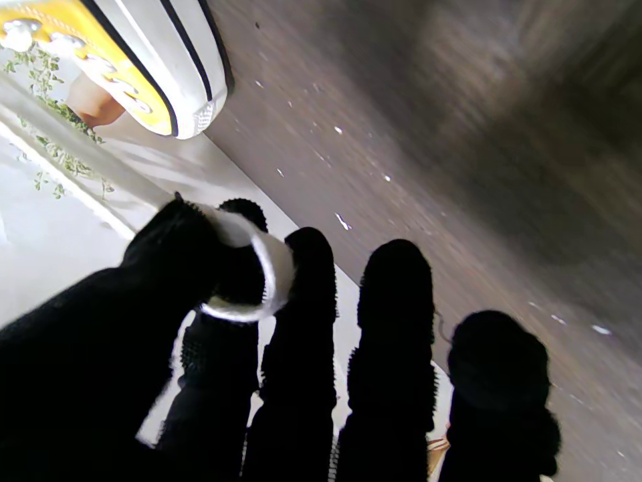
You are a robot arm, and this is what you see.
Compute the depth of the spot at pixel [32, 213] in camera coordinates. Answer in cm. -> 49.0 cm from the camera.
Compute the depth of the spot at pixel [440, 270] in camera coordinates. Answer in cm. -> 16.1 cm from the camera.
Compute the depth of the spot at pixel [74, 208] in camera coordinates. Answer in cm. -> 49.2 cm from the camera.
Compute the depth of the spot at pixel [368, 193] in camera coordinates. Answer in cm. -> 15.3 cm from the camera.
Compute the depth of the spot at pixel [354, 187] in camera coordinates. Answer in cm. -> 16.3 cm from the camera.
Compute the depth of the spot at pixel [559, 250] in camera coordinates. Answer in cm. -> 8.2 cm from the camera.
